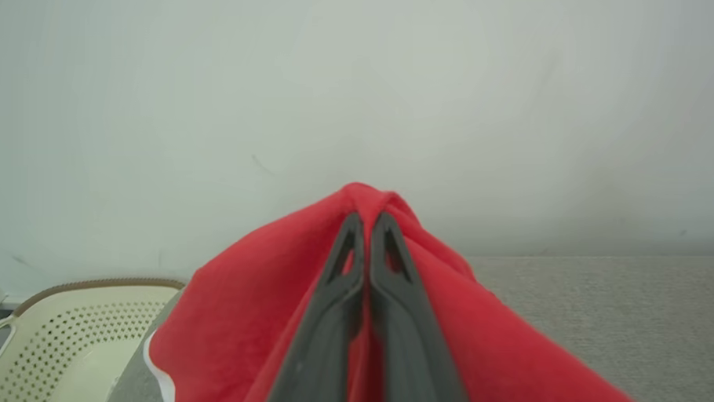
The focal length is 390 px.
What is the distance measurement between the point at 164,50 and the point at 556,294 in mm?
419

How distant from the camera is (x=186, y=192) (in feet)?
1.554

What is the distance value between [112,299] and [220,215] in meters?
0.279

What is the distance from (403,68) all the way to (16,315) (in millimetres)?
665

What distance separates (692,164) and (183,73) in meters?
0.535

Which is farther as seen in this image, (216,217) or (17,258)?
(17,258)

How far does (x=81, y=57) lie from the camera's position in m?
0.379

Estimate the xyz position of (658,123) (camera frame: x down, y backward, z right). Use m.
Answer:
(-0.076, -0.363, 0.295)

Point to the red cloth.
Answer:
(238, 324)

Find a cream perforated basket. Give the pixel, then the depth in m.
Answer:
(64,354), 0.622 m

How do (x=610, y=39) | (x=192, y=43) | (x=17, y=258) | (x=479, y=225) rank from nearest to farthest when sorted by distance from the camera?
(x=610, y=39)
(x=192, y=43)
(x=479, y=225)
(x=17, y=258)

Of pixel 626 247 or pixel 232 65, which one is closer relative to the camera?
pixel 232 65

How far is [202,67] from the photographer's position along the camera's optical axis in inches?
14.76

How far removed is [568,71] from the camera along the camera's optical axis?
0.342 m

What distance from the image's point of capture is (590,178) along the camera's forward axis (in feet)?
1.343

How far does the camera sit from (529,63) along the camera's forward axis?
1.119 ft

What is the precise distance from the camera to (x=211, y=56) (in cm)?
36.7

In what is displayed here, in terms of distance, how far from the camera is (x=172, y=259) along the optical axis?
0.550 meters

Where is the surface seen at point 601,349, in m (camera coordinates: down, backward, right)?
(0.103, -0.265, 0.169)
